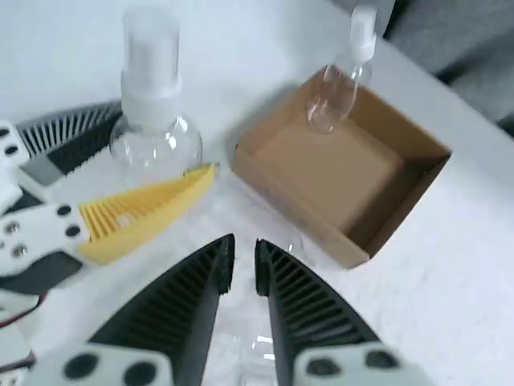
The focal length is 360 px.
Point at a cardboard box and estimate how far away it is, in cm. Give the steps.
Location: (348, 184)
Endpoints: (276, 111), (405, 215)
Apparent span = sqrt((405 - 276)**2 + (215 - 111)**2) = 166 px
Physical span ~ 17.0 cm
Depth = focal length * physical span / apparent span = 360 * 17.0 / 166 = 36.9 cm
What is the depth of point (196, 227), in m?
0.357
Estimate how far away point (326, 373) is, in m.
0.073
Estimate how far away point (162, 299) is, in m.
0.099
